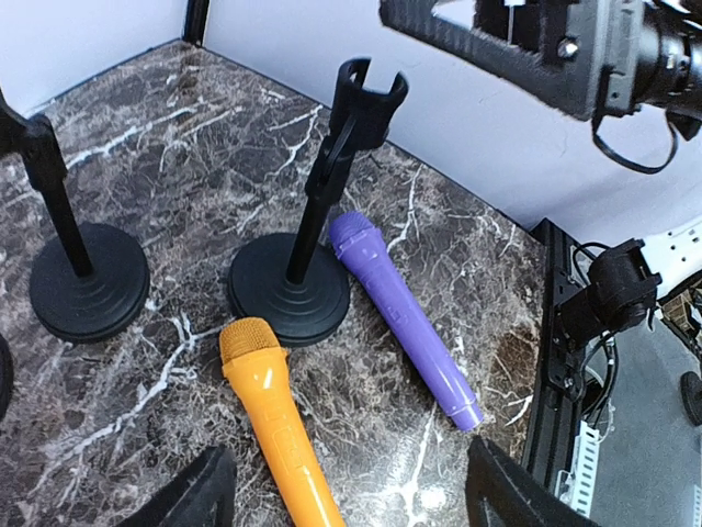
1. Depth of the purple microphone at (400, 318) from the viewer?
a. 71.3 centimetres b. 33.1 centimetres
b
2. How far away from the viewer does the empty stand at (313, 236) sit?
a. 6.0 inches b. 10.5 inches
b
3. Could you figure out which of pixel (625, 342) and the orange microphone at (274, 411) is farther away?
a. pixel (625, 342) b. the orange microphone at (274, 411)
a
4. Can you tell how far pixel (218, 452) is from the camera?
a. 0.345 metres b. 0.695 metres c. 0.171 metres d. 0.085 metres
d
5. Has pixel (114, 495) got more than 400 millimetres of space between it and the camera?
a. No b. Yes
a
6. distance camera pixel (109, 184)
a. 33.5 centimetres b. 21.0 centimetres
a
